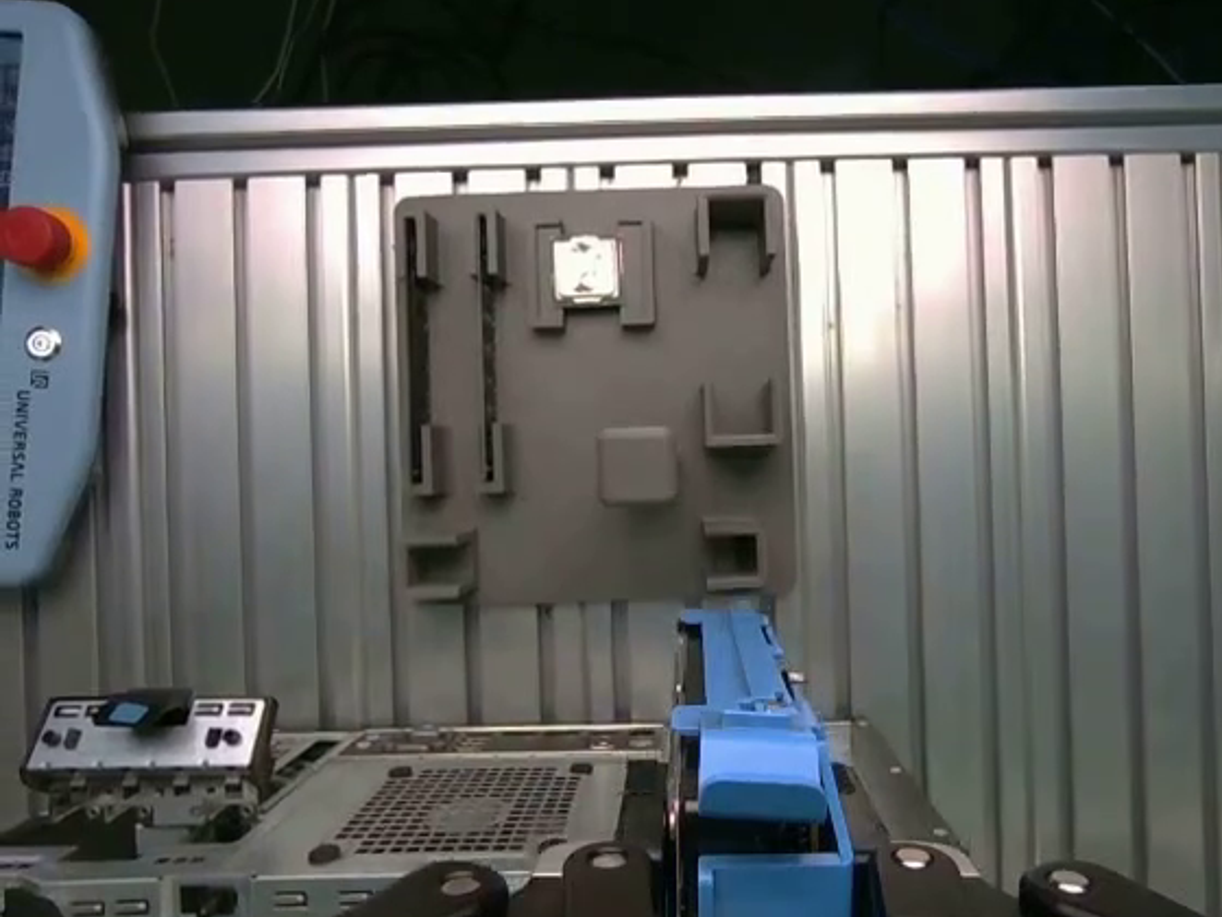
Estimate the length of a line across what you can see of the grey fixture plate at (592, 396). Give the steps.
Real size ≈ 21.9 cm
Opposite edges: (587, 190), (596, 602)
Apparent size = sqrt((596 - 587)^2 + (602 - 190)^2) = 412 px
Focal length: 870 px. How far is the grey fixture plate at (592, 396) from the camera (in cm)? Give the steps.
Depth = focal length * real size / apparent size = 870 * 21.9 / 412 = 46.2 cm
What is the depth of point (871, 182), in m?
0.471
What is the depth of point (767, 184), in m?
0.469
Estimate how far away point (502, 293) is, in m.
0.456
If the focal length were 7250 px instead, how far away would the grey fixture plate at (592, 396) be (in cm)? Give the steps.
Depth = focal length * real size / apparent size = 7250 * 21.9 / 412 = 385.4 cm
